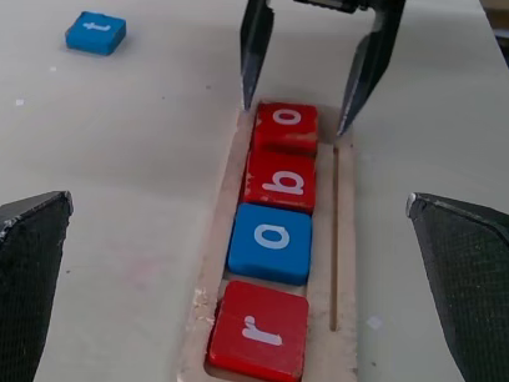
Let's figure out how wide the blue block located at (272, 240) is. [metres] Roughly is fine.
0.03 meters
